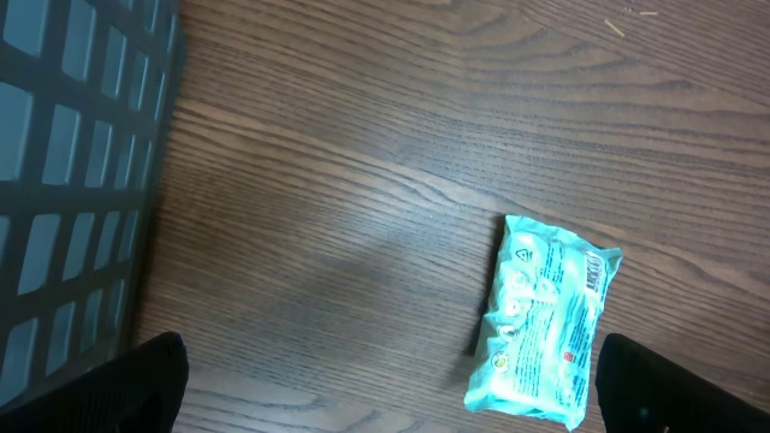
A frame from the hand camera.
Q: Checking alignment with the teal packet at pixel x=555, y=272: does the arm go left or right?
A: Right.
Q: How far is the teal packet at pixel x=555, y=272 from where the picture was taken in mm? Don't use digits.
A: Two hundred fifty millimetres.
